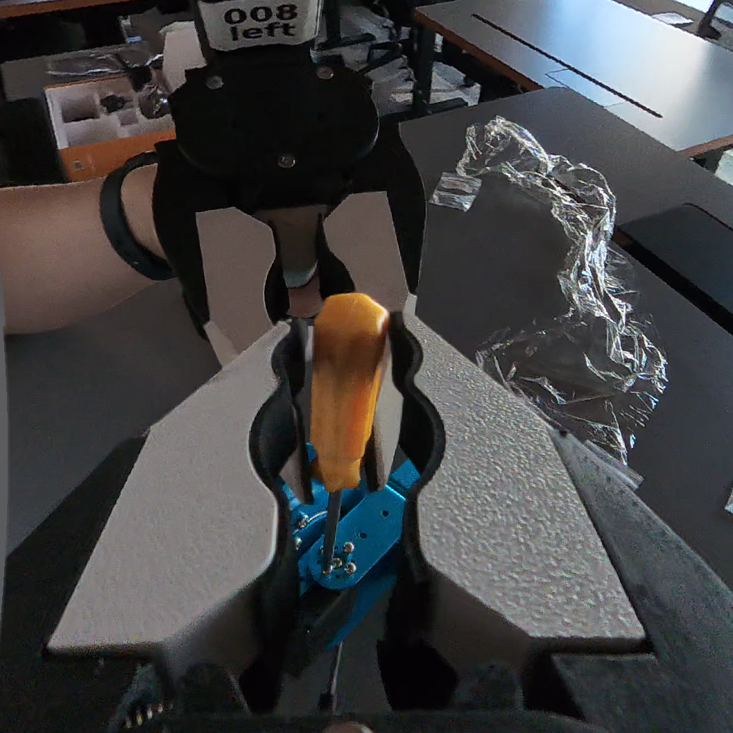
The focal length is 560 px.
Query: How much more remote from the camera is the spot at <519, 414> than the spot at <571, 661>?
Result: 3.8 centimetres.
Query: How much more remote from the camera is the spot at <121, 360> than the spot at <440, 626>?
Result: 35.0 centimetres.
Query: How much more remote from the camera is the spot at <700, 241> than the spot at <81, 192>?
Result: 21.3 centimetres.
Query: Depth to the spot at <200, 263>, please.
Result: 18.3 centimetres.
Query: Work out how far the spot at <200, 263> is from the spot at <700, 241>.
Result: 51.0 centimetres.
